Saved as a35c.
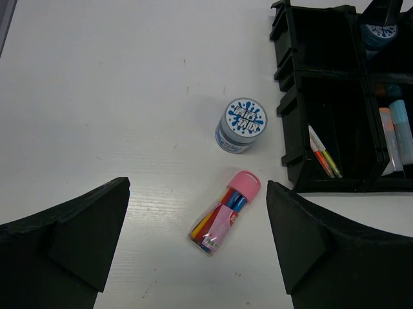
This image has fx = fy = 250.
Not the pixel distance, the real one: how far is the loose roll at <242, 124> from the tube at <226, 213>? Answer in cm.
about 12.5 centimeters

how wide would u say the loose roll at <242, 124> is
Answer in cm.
about 5.8 centimeters

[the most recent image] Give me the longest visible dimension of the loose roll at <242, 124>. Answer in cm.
about 9.1 centimeters

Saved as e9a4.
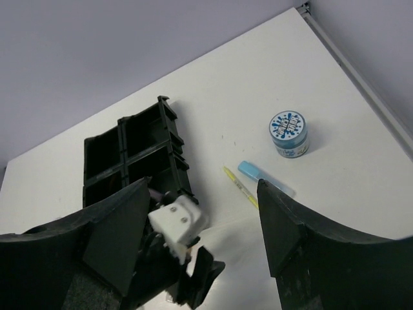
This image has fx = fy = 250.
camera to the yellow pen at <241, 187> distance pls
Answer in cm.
about 50.2 centimeters

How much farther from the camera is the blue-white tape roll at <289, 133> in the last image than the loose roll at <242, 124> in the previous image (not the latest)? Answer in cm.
8.8 centimeters

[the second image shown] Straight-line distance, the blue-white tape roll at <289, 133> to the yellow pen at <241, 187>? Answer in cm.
about 14.2 centimeters

